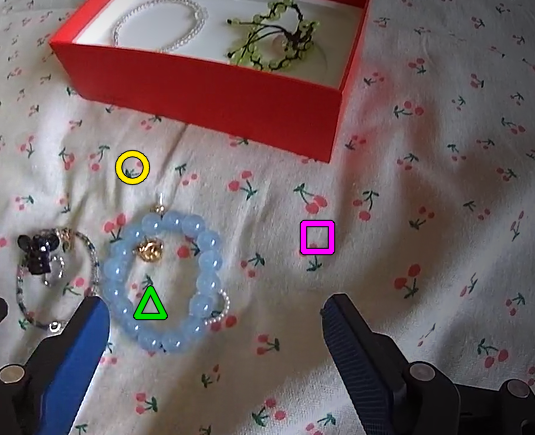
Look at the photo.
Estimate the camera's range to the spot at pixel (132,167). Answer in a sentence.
Measured from the camera, the spot at pixel (132,167) is 19.2 cm away.
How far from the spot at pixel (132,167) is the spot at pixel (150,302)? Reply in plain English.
Straight-line distance, the spot at pixel (150,302) to the spot at pixel (132,167): 7.7 cm.
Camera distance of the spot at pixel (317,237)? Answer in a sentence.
The spot at pixel (317,237) is at a depth of 17.5 cm.
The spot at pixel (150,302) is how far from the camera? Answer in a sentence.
The z-distance from the camera to the spot at pixel (150,302) is 16.9 cm.
